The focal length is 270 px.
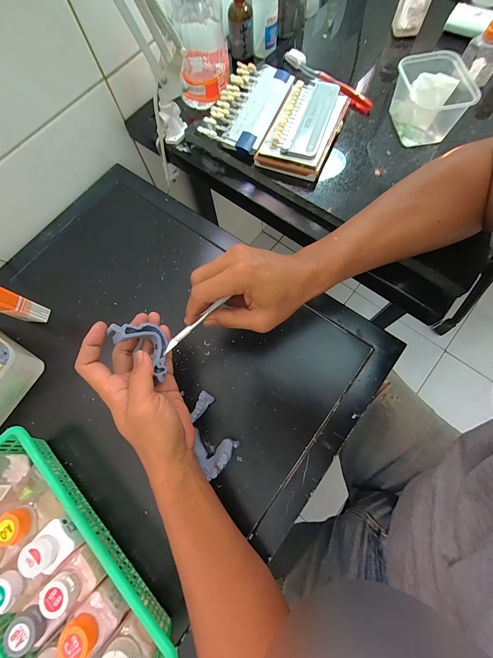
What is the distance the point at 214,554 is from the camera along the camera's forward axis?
0.860 ft

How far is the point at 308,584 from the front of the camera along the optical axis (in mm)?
405

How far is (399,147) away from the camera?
39.7 centimetres

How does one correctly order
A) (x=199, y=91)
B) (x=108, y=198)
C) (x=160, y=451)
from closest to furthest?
(x=160, y=451)
(x=199, y=91)
(x=108, y=198)

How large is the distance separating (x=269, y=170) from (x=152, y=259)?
229 mm

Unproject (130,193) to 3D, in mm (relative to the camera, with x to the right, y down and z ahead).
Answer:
(-214, -249, 485)

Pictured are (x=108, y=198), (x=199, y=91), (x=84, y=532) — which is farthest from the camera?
(x=108, y=198)

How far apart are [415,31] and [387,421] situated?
0.675m

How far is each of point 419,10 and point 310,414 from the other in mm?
676

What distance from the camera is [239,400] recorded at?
37.0cm

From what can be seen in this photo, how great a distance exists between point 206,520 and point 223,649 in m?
0.092

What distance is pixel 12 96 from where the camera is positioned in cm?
64.4

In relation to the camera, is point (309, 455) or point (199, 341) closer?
point (309, 455)

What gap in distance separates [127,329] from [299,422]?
0.244 metres

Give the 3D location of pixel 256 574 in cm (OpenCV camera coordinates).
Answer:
(0.9, 24.6, 27.5)

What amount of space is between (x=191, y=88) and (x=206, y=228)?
0.750ft

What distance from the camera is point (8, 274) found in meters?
0.454

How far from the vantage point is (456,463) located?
1.095ft

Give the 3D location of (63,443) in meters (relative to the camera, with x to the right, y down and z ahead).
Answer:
(-0.258, 0.161, 0.375)

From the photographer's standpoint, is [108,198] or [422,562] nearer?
[422,562]

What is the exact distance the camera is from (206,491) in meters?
0.286

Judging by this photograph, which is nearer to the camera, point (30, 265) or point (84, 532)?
point (84, 532)

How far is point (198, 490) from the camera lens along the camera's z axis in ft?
0.912
